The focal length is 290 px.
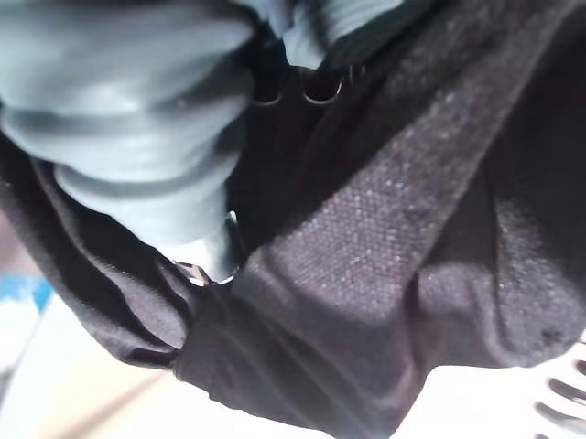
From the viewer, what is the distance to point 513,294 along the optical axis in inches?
3.17

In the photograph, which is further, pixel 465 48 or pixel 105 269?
pixel 105 269

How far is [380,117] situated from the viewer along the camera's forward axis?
6.8cm

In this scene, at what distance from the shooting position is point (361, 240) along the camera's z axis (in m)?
0.08

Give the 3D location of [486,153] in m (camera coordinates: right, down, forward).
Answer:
(0.051, -0.020, 0.072)

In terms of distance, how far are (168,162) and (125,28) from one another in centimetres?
2.4

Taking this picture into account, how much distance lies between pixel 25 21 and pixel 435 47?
0.237ft

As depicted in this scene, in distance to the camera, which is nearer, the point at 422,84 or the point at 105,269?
the point at 422,84

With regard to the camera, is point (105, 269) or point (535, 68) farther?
point (105, 269)

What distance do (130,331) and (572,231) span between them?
0.451ft

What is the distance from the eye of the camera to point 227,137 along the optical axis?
0.222 ft

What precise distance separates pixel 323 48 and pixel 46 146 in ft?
0.22

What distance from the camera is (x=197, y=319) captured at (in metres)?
0.11

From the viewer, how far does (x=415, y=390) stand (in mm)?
102

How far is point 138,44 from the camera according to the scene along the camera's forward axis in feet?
0.15

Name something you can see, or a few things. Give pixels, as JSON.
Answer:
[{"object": "cloth", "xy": [385, 275]}]

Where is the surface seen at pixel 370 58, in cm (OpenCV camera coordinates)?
(2.2, -4.3, 7.1)

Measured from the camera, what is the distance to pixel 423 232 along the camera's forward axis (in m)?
0.08
